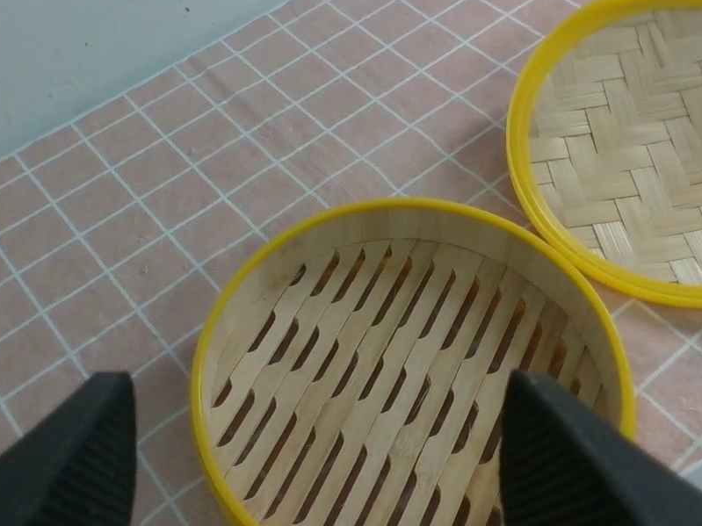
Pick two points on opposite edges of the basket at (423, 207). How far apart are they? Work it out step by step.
Real size: about 22.5 cm
Edge pixels: (192, 361), (626, 361)
Size in pixels = 626 - 192 = 434 px
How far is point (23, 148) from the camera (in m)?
0.627
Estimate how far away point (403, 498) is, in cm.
41.0
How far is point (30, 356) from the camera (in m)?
0.509
